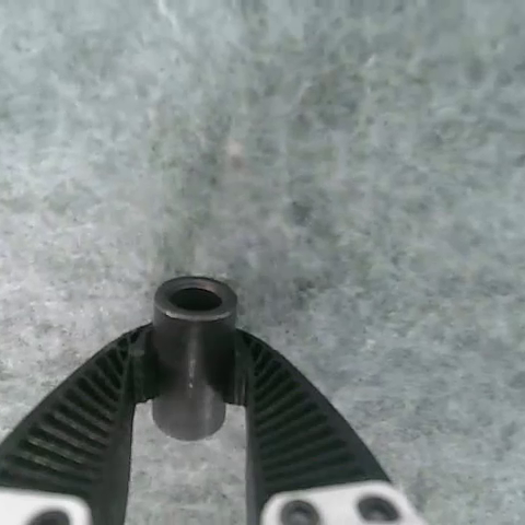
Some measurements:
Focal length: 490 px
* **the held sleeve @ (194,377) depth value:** 111 millimeters
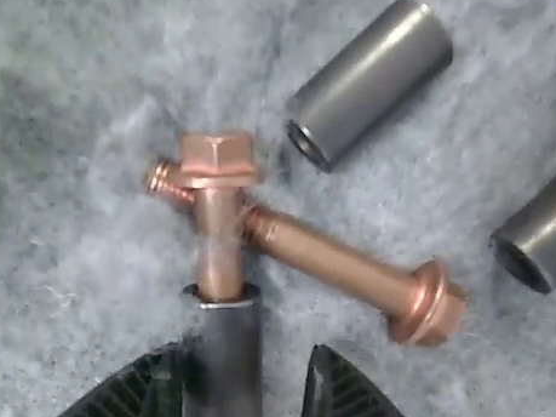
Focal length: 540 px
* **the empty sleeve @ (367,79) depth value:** 116 millimeters
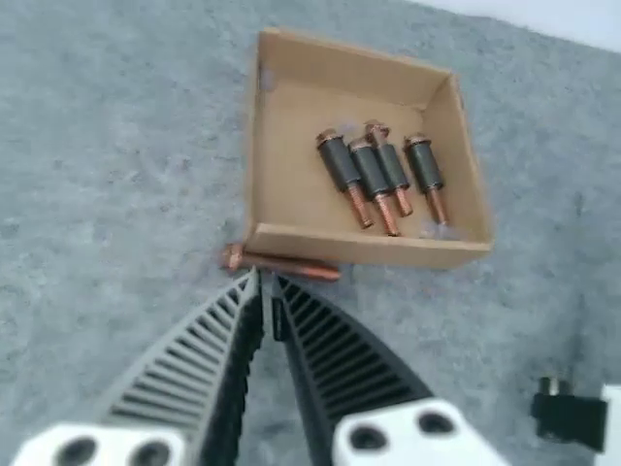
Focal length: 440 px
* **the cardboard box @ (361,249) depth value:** 263 millimeters
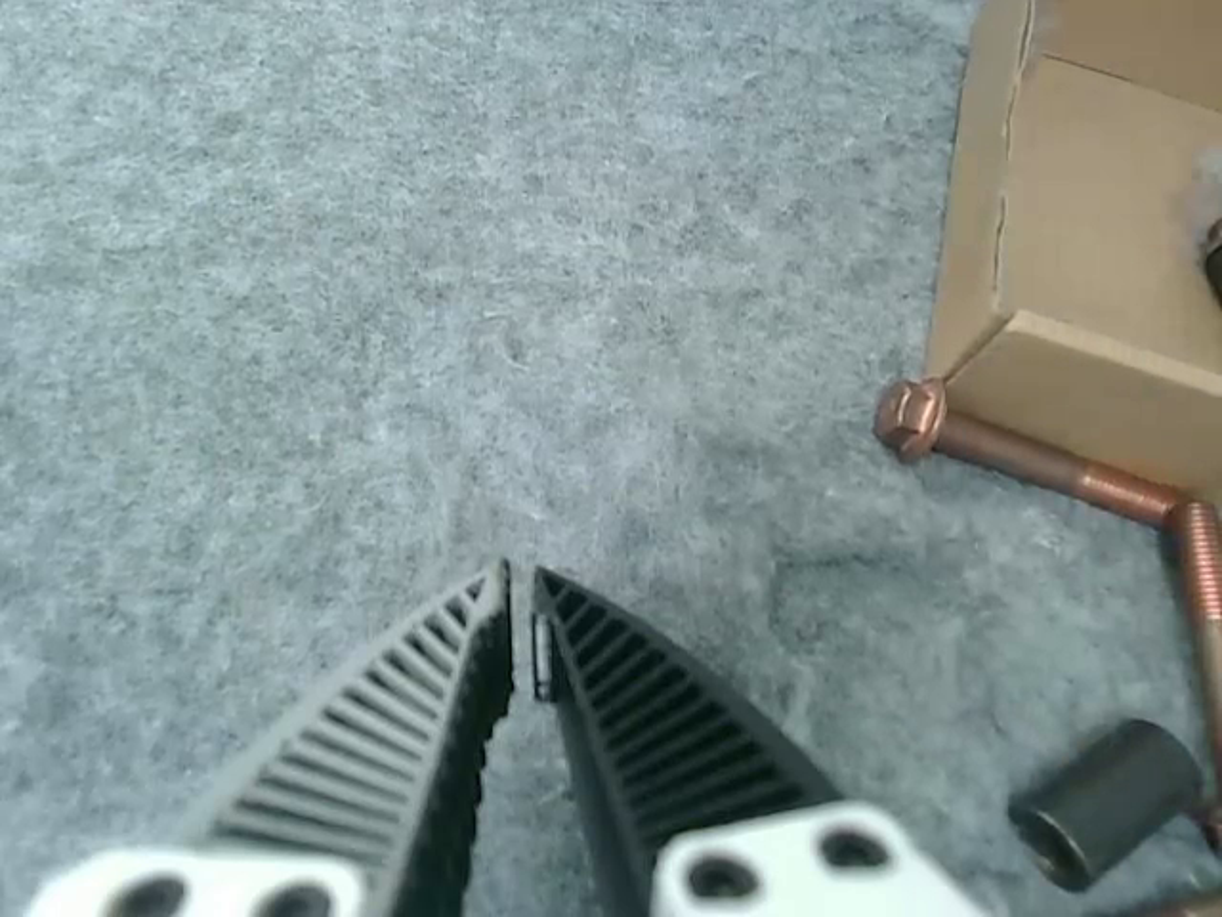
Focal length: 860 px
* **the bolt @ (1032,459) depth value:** 201 millimeters
